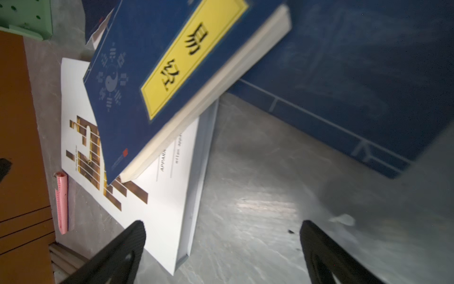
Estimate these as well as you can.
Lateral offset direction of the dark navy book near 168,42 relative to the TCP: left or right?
left
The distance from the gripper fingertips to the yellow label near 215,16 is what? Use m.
0.116 m
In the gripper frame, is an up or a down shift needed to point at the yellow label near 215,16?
up
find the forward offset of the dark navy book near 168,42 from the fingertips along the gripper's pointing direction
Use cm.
6.8 cm
